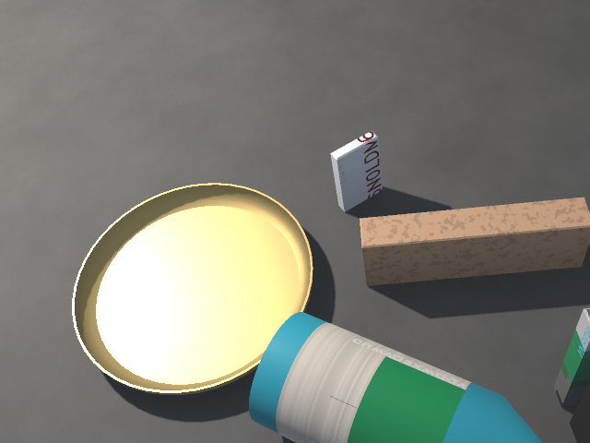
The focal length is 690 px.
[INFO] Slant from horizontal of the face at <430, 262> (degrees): 90
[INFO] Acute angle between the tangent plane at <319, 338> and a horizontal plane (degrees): 23
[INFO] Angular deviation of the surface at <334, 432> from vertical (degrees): 38
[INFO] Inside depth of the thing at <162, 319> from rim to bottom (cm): 1.1
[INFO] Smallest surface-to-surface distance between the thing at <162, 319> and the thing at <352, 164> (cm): 3.1
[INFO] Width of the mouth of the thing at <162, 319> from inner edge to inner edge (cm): 13.8
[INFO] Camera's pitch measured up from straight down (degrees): 37
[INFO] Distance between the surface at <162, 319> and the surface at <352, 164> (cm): 14.3
